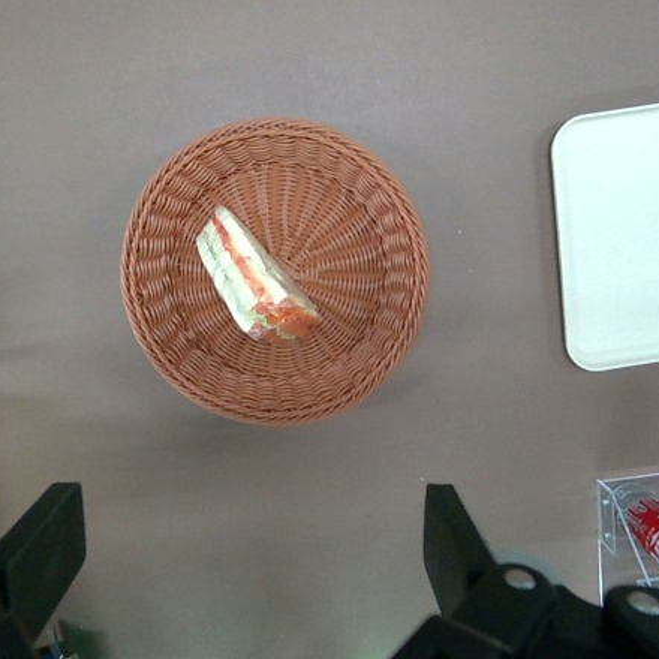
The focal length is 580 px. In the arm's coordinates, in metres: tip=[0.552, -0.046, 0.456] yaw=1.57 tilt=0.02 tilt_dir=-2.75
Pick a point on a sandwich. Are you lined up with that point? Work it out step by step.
Sandwich: pixel (252, 279)
Spot straight below the gripper: (289, 312)
Gap right in the image ~ -0.031 m
Gap up in the image ~ 0.028 m
Image right, in the arm's axes = (cos(yaw), sin(yaw)) = (cos(1.57), sin(1.57)) = (0.001, 1.000)
Image up, in the arm's axes = (-sin(yaw), cos(yaw)) = (-1.000, 0.001)
Move = gap right * image right + gap up * image up = -0.031 * (0.001, 1.000) + 0.028 * (-1.000, 0.001) = (-0.028, -0.031) m
Goal = tip + move = (0.552, -0.046) + (-0.028, -0.031) = (0.524, -0.077) m
Length of the move = sqrt((-0.028)**2 + (-0.031)**2) = 0.042 m
Lined up (within 0.02 m)? 0.042 >= 0.02, so no
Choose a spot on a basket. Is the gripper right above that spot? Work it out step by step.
Basket: pixel (164, 313)
Spot straight below the gripper: (289, 312)
Gap right in the image ~ -0.127 m
Gap up in the image ~ -0.013 m
Image right, in the arm's axes = (cos(yaw), sin(yaw)) = (cos(1.57), sin(1.57)) = (0.001, 1.000)
Image up, in the arm's axes = (-sin(yaw), cos(yaw)) = (-1.000, 0.001)
Move = gap right * image right + gap up * image up = -0.127 * (0.001, 1.000) + (-0.013) * (-1.000, 0.001) = (0.013, -0.127) m
Goal = tip + move = (0.552, -0.046) + (0.013, -0.127) = (0.565, -0.173) m
Length of the move = sqrt(0.013**2 + (-0.127)**2) = 0.128 m
Lined up (within 0.02 m)? 0.128 >= 0.02, so no
